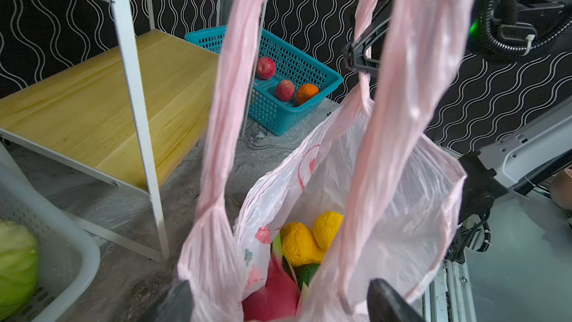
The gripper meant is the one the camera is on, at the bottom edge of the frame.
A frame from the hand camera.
the yellow toy fruit at x=300, y=249 horizontal side vs hand: right
the yellow toy fruit at x=300, y=249 depth along approach from the jaw tips: 18.0 centimeters
